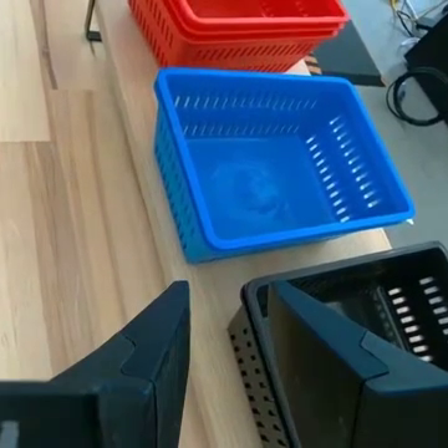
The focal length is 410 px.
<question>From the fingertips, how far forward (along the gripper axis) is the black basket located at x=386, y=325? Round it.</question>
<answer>About 6 in along the axis.</answer>
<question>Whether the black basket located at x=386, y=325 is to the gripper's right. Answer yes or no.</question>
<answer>Yes.</answer>
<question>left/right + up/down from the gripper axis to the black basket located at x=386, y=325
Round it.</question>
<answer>It's 5 in right and 4 in down in the gripper's frame.</answer>
